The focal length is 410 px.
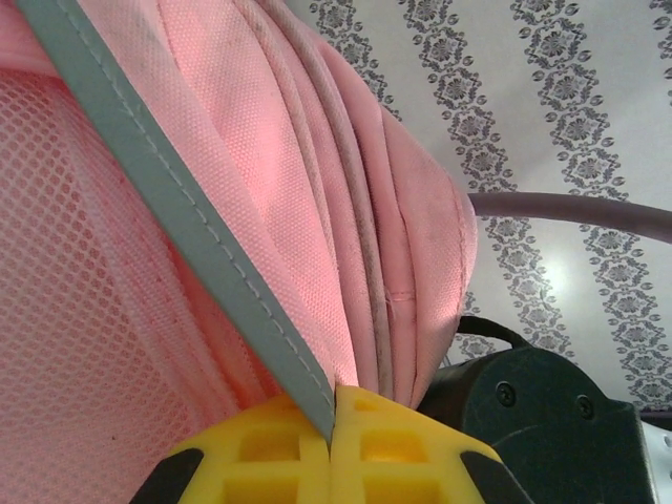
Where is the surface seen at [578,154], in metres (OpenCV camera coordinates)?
(0.356, -0.144, 0.585)

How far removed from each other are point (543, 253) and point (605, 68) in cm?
28.1

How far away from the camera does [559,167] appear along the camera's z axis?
1.984ft

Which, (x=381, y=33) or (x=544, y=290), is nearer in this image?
(x=381, y=33)

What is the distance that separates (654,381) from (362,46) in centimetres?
74.2

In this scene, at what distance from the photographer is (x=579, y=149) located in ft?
1.908

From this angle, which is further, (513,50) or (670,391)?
(670,391)

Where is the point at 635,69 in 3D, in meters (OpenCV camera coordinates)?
(0.385, -0.233, 0.513)

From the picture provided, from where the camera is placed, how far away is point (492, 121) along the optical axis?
24.21 inches

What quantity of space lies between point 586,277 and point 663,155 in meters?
0.209

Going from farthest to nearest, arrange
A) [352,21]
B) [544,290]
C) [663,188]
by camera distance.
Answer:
[544,290] → [352,21] → [663,188]

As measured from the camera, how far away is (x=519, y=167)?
63.0 centimetres

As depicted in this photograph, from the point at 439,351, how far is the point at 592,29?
1.860ft

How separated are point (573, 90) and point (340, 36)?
35.3 centimetres

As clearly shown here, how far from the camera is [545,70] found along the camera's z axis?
21.88 inches

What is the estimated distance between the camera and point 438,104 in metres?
0.640

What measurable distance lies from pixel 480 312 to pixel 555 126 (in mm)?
356

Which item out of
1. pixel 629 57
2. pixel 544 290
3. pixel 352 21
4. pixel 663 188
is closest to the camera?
pixel 629 57

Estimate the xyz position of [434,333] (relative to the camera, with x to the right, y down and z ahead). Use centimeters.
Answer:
(3.6, 2.7, 14.3)

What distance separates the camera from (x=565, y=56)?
1.765 feet

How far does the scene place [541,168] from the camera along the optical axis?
2.023ft

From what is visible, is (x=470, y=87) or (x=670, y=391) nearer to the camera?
(x=470, y=87)

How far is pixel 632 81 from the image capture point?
1.703 ft
